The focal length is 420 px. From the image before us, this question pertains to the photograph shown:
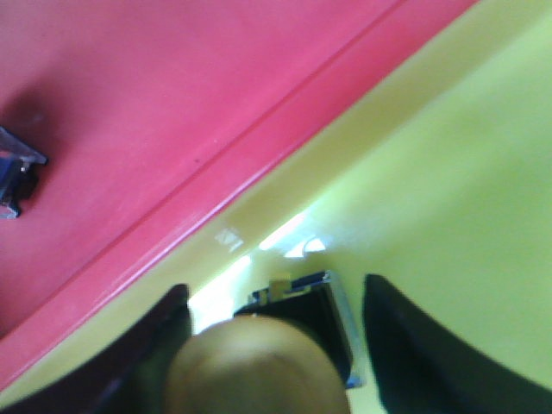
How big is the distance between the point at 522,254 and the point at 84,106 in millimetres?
173

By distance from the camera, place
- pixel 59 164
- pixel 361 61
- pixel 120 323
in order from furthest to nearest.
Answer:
pixel 59 164
pixel 120 323
pixel 361 61

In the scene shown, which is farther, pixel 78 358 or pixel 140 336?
pixel 78 358

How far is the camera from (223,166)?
0.132 m

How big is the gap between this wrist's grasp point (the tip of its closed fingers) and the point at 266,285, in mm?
43

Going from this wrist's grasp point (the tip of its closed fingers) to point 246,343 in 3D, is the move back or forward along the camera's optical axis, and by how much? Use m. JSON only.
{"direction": "back", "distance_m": 0.033}

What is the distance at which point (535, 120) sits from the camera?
143mm

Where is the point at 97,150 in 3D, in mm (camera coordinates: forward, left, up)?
(174, 72, 19)

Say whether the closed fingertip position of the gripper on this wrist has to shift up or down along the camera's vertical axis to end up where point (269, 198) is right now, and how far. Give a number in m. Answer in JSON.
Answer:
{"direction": "up", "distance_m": 0.031}

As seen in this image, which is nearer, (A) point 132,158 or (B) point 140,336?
(B) point 140,336

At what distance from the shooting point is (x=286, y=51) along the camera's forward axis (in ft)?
0.524

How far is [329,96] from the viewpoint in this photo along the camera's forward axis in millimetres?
126

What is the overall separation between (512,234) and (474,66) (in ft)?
0.189

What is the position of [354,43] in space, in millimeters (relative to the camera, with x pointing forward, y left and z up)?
(126, -24, 45)

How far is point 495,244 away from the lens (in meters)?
0.144

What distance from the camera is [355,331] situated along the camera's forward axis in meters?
0.150

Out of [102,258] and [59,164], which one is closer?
[102,258]

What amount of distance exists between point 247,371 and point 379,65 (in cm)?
9.0

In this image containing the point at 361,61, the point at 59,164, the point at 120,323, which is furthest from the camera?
the point at 59,164

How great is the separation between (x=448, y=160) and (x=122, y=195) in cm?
12.4

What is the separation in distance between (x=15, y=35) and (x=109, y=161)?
72 mm

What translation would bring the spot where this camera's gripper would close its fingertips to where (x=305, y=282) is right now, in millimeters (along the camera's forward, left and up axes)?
(31, -8, 2)

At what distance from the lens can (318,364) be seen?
8.2 centimetres

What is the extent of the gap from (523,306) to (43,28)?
0.699ft

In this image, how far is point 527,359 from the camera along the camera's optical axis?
0.140 m

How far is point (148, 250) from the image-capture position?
0.446 feet

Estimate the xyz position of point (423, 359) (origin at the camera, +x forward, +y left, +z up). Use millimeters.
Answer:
(75, -26, -29)
